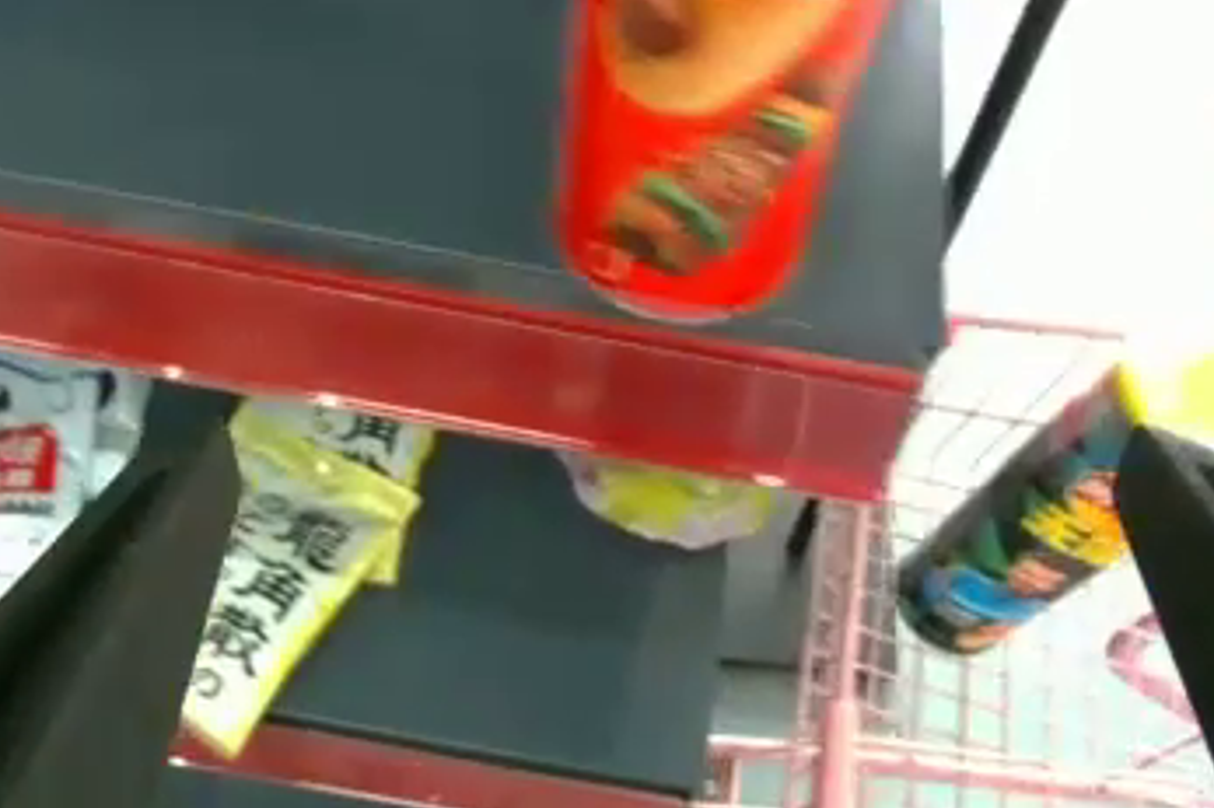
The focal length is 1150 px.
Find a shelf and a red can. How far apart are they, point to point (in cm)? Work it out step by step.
Shelf: pixel (169, 239), depth ≈ 29.6 cm
Red can: pixel (732, 82), depth ≈ 22.3 cm
Gap in the image plane ≈ 13.7 cm
Depth gap = 29.6 − 22.3 = 7.3 cm
Distance = √(gap in the image plane² + depth gap²) = √(13.7² + 7.3²) = 15.5 cm
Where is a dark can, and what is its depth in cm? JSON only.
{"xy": [1047, 526], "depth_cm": 50.8}
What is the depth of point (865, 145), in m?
0.326
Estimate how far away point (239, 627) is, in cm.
65.9
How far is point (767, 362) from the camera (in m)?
0.291
